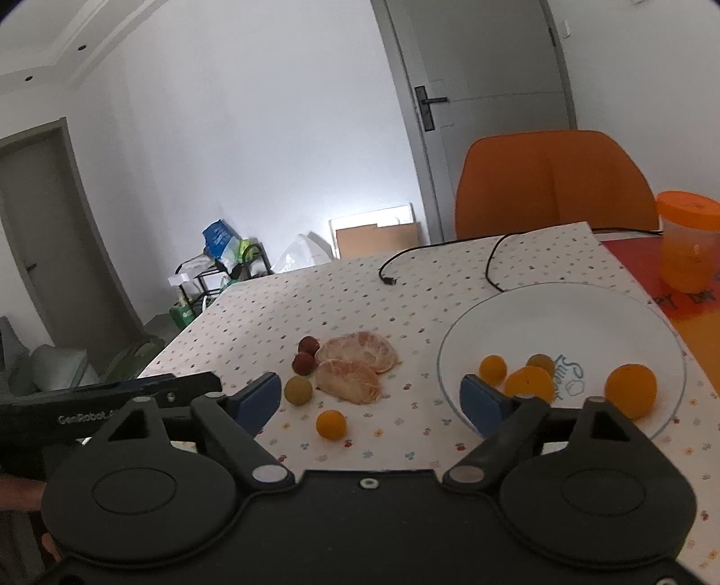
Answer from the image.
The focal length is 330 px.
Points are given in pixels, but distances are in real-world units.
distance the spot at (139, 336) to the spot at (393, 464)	2873 millimeters
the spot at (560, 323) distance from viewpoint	285 millimeters
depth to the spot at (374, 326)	394 millimeters
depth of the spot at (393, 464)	223 millimeters
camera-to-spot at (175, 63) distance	1477 millimeters
